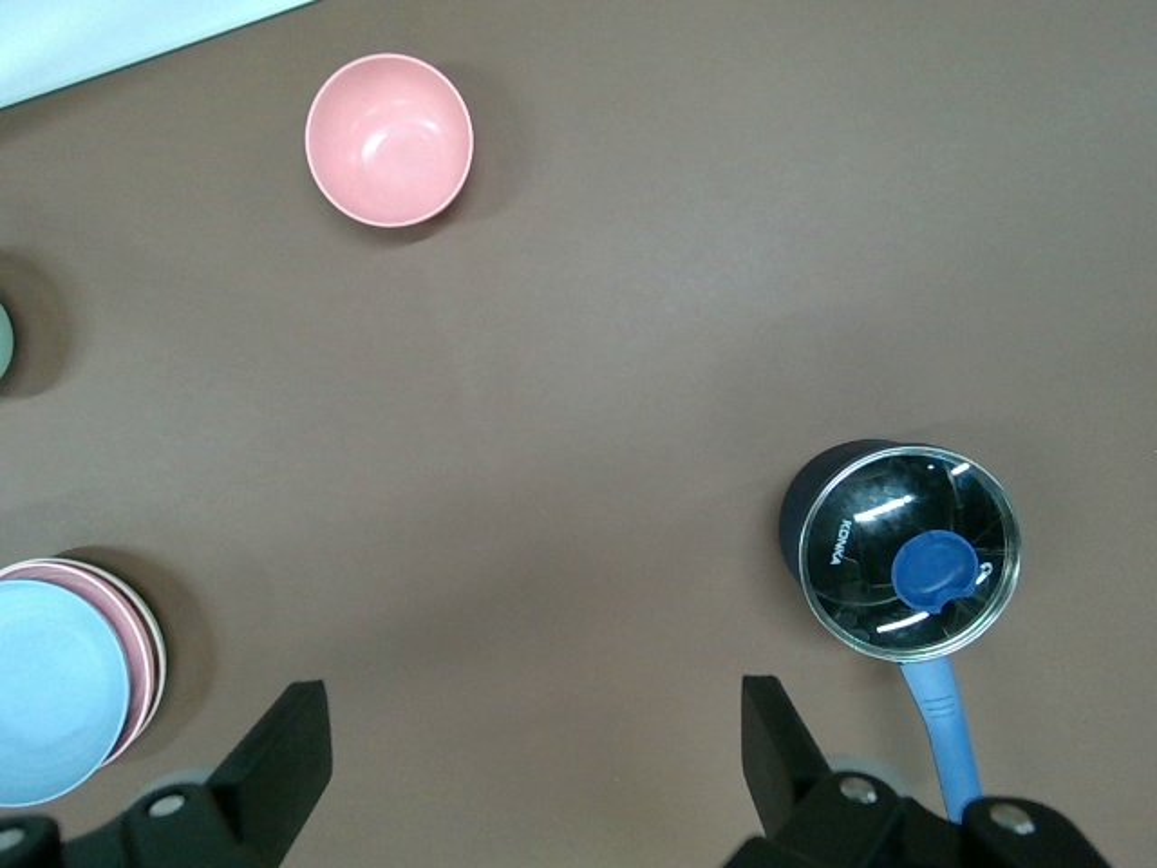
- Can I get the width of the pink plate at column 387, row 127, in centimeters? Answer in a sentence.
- The pink plate at column 387, row 127 is roughly 13.7 centimeters across.
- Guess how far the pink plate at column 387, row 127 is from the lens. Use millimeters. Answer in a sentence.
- From where the picture was taken, the pink plate at column 387, row 127 is about 602 millimeters away.
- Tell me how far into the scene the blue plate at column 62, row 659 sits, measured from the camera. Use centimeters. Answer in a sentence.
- The distance from the camera to the blue plate at column 62, row 659 is 60.2 centimeters.
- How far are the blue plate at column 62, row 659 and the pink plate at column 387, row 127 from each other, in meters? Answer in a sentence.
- A straight line from the blue plate at column 62, row 659 to the pink plate at column 387, row 127 would be 0.541 meters long.
